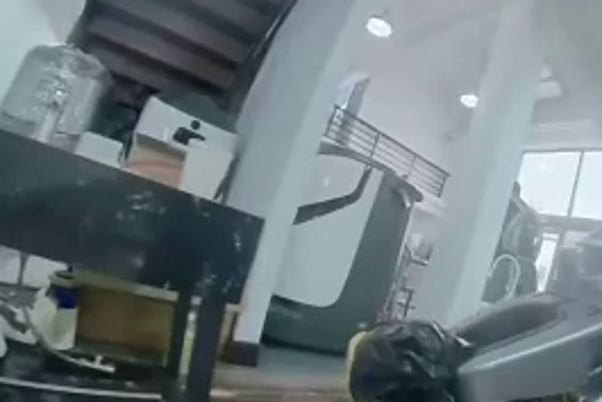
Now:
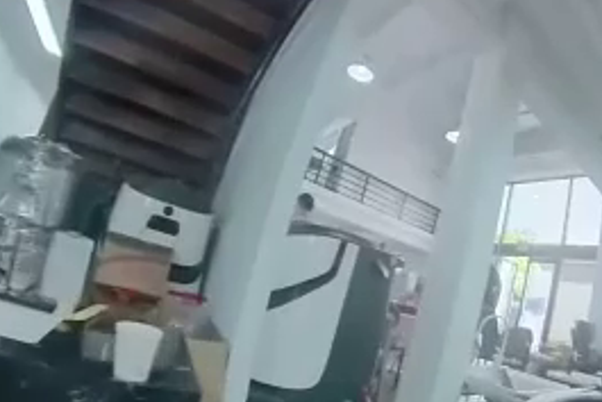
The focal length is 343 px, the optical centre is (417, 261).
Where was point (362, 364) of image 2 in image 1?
[377, 290]
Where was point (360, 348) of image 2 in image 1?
[376, 274]
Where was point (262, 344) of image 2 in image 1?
[285, 259]
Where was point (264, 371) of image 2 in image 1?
[286, 287]
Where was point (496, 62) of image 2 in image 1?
[526, 11]
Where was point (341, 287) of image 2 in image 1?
[364, 211]
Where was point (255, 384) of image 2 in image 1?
[276, 299]
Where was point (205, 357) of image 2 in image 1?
hidden
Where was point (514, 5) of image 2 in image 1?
out of view
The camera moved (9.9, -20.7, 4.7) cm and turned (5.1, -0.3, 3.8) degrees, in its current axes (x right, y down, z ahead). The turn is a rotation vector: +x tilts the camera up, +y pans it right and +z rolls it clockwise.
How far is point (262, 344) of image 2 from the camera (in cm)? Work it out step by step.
Same point in image 1: (285, 259)
Lens distortion: too large to triangulate
Estimated depth: about 141.9 cm
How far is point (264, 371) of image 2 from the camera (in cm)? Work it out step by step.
Same point in image 1: (286, 287)
Lens distortion: too large to triangulate
Estimated depth: about 141.4 cm
